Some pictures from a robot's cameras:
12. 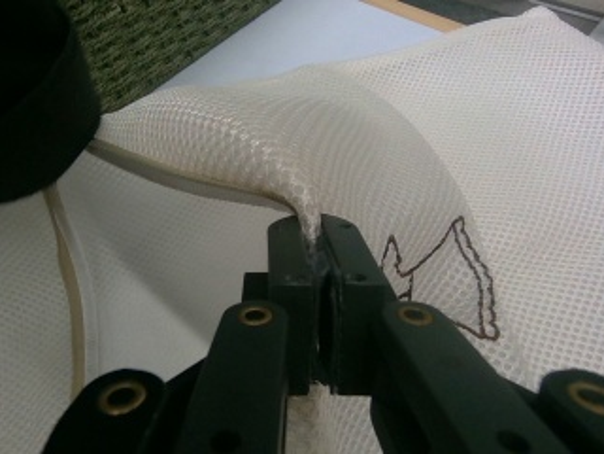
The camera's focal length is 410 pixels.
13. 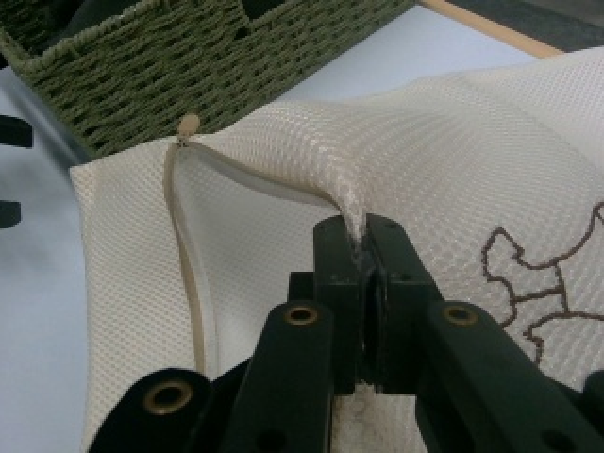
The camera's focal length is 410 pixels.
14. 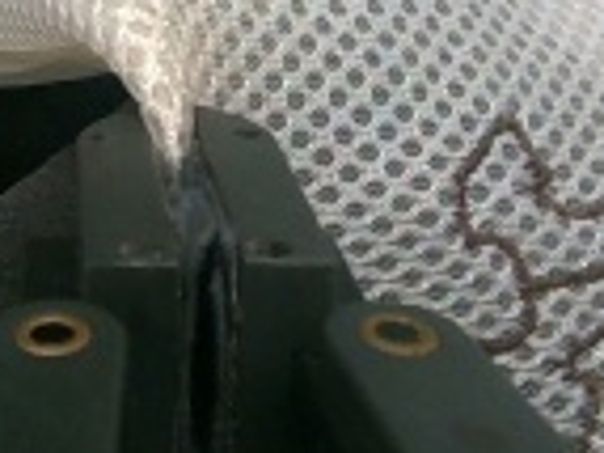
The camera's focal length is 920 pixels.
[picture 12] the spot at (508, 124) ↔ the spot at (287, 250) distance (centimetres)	25.0
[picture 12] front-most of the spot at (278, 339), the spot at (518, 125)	spot at (278, 339)
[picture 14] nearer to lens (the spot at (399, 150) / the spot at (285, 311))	spot at (285, 311)
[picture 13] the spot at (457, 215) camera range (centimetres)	17.9
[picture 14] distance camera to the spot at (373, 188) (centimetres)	14.4
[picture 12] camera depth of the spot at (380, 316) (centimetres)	7.7
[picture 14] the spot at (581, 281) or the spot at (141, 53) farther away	spot at (581, 281)
